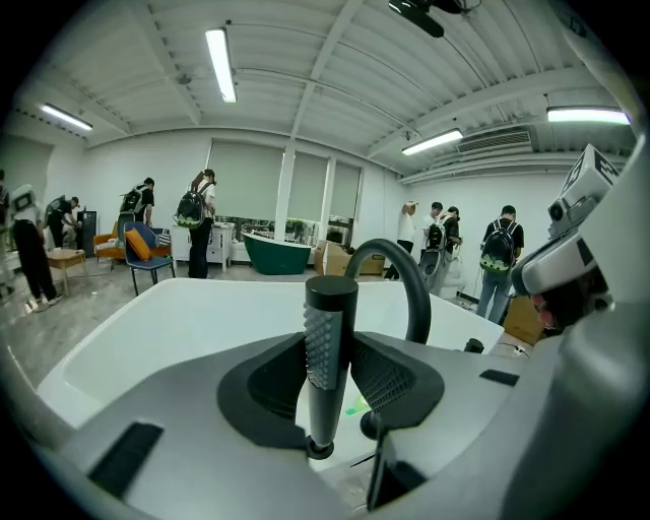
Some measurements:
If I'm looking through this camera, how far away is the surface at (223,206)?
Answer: The depth is 2.513 meters.
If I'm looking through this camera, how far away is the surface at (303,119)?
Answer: The depth is 2.103 meters.
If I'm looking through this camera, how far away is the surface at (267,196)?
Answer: The depth is 2.770 meters.
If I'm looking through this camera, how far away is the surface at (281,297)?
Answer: The depth is 0.743 meters.
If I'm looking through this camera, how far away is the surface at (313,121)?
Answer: The depth is 2.148 meters.
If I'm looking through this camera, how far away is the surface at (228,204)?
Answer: The depth is 2.536 meters.
